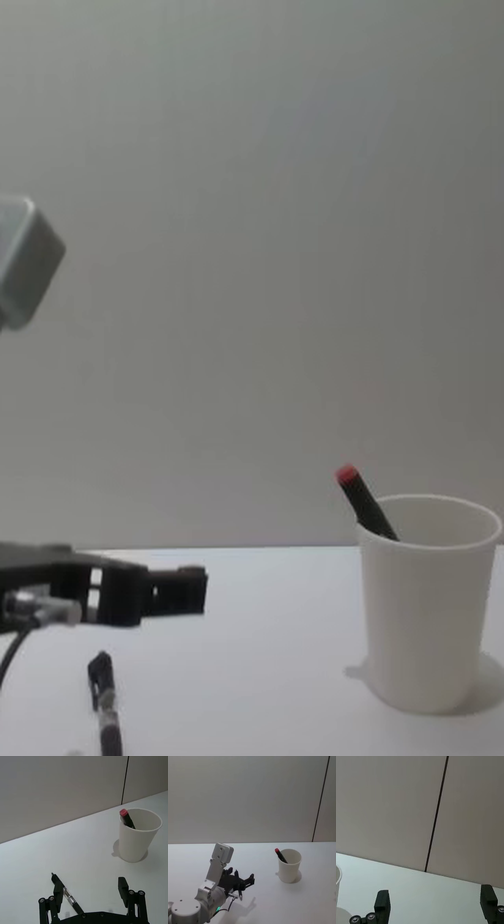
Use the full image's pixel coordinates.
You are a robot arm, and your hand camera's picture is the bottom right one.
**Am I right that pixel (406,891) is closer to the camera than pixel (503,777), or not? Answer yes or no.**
no

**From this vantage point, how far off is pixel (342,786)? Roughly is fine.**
roughly 47 centimetres

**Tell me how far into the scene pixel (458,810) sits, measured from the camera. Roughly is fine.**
roughly 45 centimetres

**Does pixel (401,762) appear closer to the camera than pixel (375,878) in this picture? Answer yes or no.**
yes

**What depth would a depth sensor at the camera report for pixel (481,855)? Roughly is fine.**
roughly 49 centimetres

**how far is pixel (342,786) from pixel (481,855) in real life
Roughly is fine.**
roughly 33 centimetres

